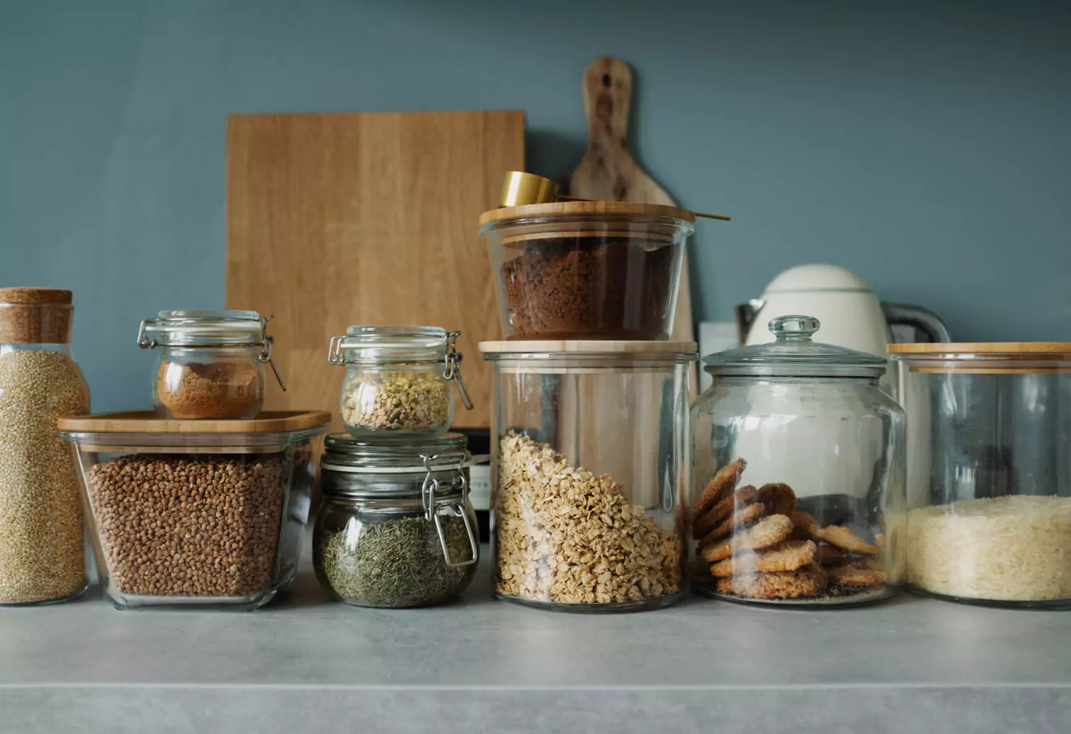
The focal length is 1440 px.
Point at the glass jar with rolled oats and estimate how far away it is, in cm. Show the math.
Location: (589, 472)
Endpoints: (589, 341), (589, 611)
Size in pixels = 611 - 341 = 270 px
True size ≈ 18.0 cm
Depth = focal length · true size / size in pixels = 1440 · 18.0 / 270 = 96.0 cm
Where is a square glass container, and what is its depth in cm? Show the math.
Location: (194, 504)
Endpoints: (83, 501), (307, 504)
Size in pixels = √((307 - 83)² + (504 - 501)²) = 224 px
True size ≈ 14.6 cm
Depth = focal length · true size / size in pixels = 1440 · 14.6 / 224 = 93.9 cm
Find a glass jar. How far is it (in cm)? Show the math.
Location: (797, 475)
Endpoints: (790, 316), (801, 603)
Size in pixels = √((801 - 790)² + (603 - 316)²) = 287 px
True size ≈ 19.5 cm
Depth = focal length · true size / size in pixels = 1440 · 19.5 / 287 = 97.8 cm
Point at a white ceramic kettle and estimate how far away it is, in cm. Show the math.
Location: (853, 331)
Endpoints: (786, 271), (928, 485)
Size in pixels = √((928 - 786)² + (485 - 271)²) = 257 px
True size ≈ 20.9 cm
Depth = focal length · true size / size in pixels = 1440 · 20.9 / 257 = 117.1 cm
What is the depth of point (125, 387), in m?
1.33
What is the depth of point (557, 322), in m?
0.96
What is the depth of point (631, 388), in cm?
97.5
